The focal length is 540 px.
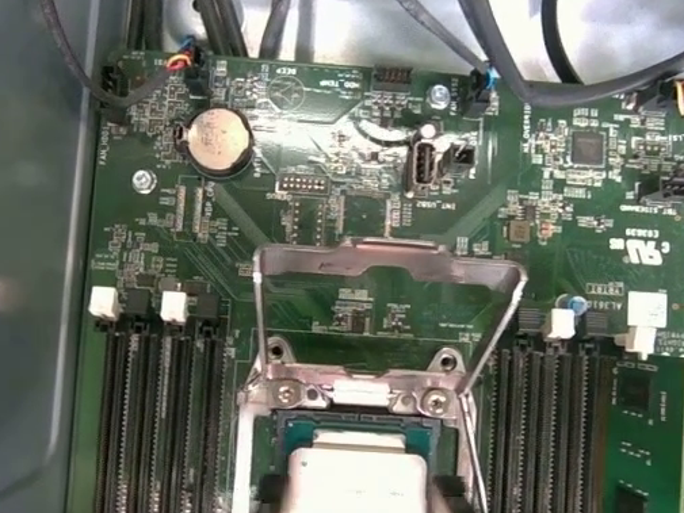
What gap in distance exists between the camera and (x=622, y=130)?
0.609 feet

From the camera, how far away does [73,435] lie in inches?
6.41

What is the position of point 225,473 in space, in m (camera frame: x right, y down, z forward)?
(-0.037, 0.068, 0.165)

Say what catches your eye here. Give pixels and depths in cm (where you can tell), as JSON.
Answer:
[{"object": "green memory module", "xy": [649, 459], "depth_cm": 14.9}, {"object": "cpu cover", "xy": [382, 247]}]

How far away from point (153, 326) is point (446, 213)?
0.100 m

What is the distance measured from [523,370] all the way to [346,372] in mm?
57

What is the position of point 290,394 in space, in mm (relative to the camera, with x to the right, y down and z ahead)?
(-16, 43, 164)

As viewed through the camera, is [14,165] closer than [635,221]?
Yes

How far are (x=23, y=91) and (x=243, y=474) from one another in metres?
0.124

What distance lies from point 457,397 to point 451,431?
1.2cm

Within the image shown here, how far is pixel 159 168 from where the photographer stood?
176 mm

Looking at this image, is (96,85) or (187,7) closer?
(96,85)

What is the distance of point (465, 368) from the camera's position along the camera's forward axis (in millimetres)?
172

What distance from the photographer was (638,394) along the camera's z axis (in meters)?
0.155

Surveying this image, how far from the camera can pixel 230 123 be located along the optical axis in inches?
6.79

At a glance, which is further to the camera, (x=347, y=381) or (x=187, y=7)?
(x=187, y=7)

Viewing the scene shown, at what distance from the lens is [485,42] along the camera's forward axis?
149 mm

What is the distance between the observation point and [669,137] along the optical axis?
0.186m
